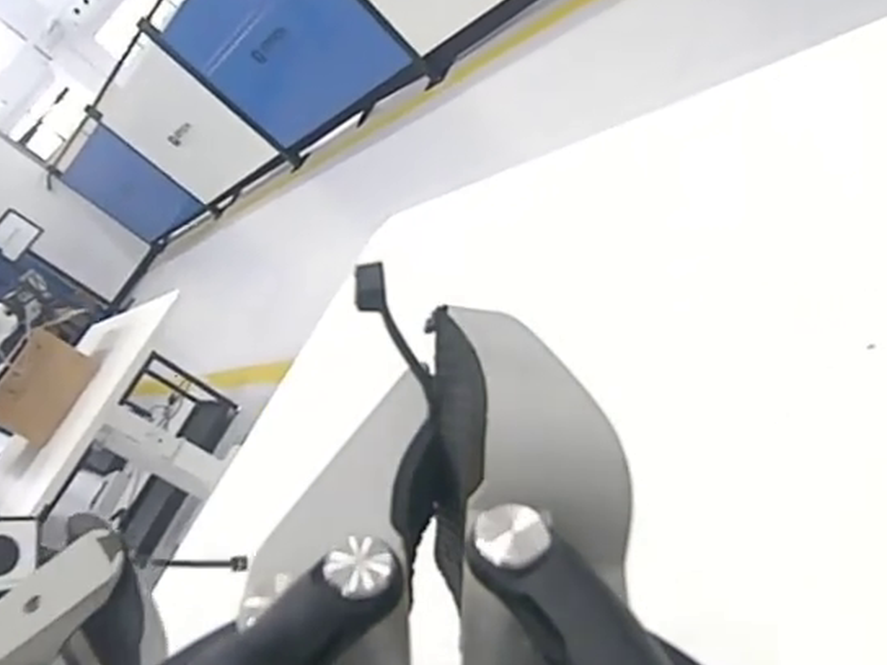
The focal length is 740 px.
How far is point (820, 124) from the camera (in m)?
0.386
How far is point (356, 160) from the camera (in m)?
3.320
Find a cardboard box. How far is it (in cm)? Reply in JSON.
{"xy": [36, 391], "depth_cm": 161.1}
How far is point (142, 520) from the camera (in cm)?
230.7
